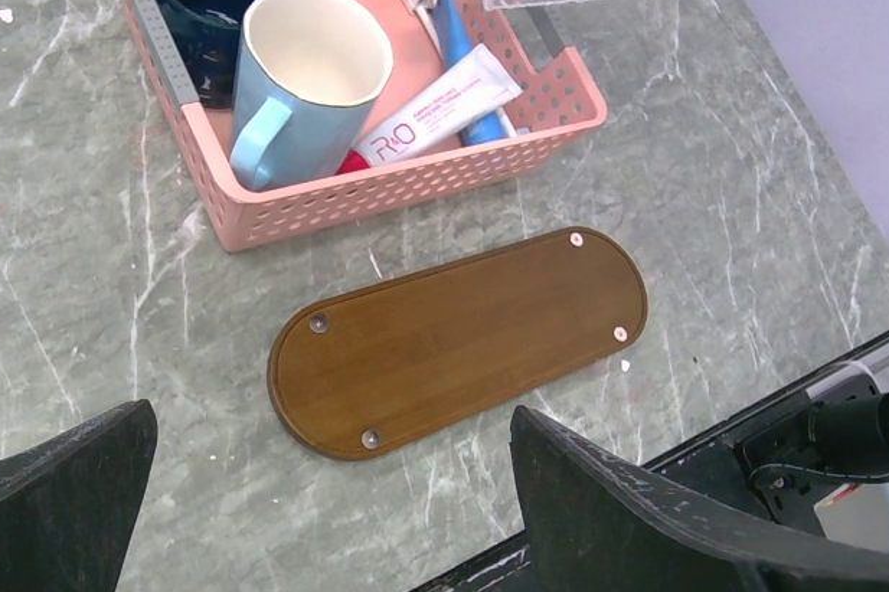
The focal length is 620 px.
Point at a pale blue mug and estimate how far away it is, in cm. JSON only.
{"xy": [316, 54], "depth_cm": 34.7}
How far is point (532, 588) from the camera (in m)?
0.404
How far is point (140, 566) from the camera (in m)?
0.332
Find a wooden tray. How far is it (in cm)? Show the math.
Location: (460, 342)
Edge pixels: (435, 267), (479, 412)
Size in pixels = √((479 − 435)² + (412 − 267)²) = 152 px
True size ≈ 10.1 cm
Depth = focal length × true size ÷ size in pixels = 620 × 10.1 ÷ 152 = 41.2 cm
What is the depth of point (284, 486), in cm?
37.0
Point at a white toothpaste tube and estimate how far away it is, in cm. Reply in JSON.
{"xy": [435, 108], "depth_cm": 44.5}
